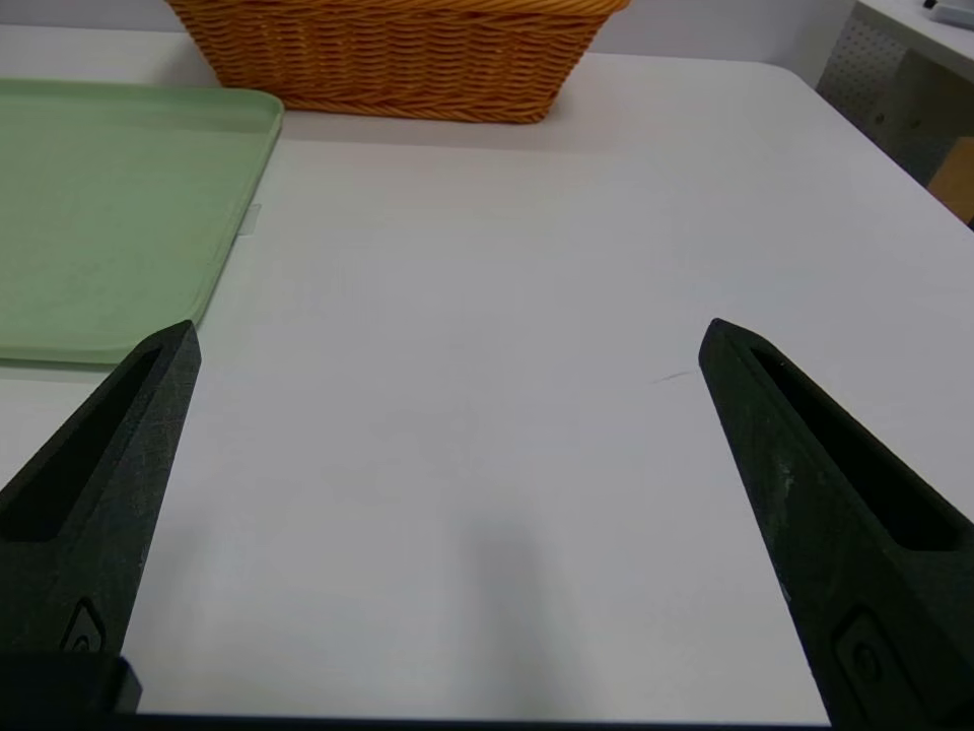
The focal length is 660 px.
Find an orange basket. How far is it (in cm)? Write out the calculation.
Pixel: (437, 59)
Edges: (208, 61), (577, 61)
Size in the image = 577 - 208 = 369 px
Physical size: about 23.6 cm
Distance from the camera = focal length * physical size / size in the image = 660 * 23.6 / 369 = 42.2 cm
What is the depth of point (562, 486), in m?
0.23
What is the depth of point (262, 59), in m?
0.42
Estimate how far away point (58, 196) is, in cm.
35.8
